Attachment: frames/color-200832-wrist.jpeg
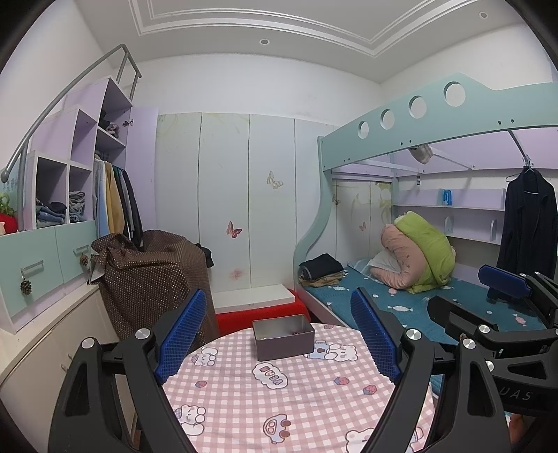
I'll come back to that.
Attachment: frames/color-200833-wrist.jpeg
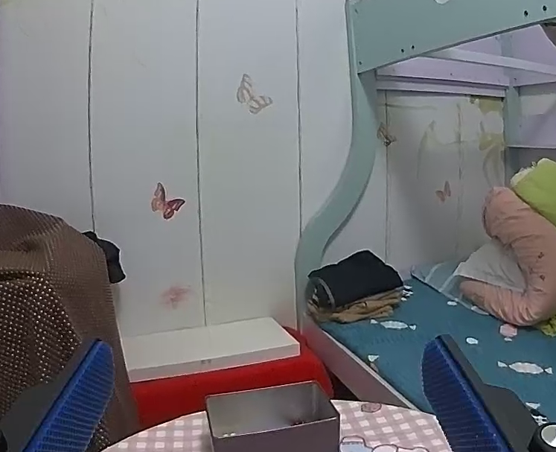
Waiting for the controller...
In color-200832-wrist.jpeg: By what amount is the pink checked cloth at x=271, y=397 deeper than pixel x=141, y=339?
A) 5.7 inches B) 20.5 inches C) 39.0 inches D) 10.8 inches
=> D
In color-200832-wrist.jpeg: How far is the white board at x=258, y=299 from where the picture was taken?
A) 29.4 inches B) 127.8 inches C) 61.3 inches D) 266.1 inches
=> C
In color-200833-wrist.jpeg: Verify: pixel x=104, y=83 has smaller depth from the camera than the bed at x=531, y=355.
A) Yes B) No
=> B
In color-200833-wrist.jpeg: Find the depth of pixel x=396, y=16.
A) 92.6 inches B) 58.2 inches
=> B
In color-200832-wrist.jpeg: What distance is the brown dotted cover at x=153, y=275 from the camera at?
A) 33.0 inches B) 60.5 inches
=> A
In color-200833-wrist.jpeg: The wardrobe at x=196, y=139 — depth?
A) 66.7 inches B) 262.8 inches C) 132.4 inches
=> A
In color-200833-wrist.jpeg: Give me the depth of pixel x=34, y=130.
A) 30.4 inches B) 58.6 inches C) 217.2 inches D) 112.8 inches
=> B
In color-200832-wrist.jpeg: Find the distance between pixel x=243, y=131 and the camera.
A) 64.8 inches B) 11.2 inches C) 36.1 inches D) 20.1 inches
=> A
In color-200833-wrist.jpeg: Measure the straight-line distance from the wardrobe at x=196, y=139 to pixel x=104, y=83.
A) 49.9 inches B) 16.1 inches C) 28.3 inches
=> B
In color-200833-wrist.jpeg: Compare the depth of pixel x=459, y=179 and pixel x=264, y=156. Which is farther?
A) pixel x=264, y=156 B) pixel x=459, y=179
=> B
